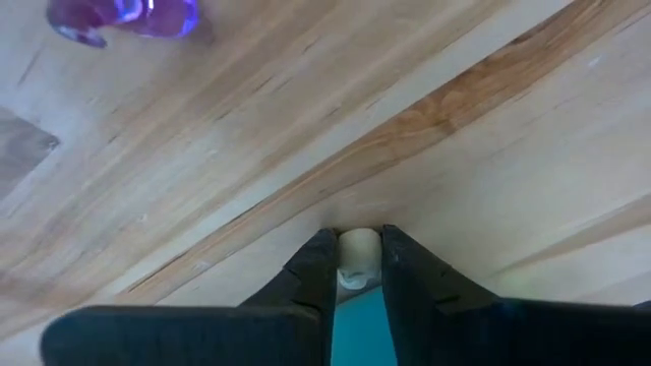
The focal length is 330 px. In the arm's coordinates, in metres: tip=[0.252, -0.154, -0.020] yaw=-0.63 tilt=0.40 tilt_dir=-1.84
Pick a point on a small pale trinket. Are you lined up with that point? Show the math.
Small pale trinket: pixel (355, 252)
Going straight down, the gripper lands at: (358, 243)
Gap right in the picture ≈ -0.003 m
Gap up in the picture ≈ 0.005 m, ignoring height (the point only appears below the landing spot because of the viewpoint)
Picture right, in the arm's axes = (cos(yaw), sin(yaw)) = (cos(-0.63), sin(-0.63)) = (0.808, -0.589)
Picture up, in the arm's axes = (-sin(yaw), cos(yaw)) = (0.589, 0.808)
Move = gap right · picture right + gap up · picture up = -0.003 · (0.808, -0.589) + 0.005 · (0.589, 0.808) = (0.001, 0.006) m
Goal = tip + move = (0.252, -0.154) + (0.001, 0.006) = (0.253, -0.148) m
Length of the move = √(0.001² + 0.006²) = 0.006 m
Lined up (within 0.02 m)? 0.006 < 0.02, so yes
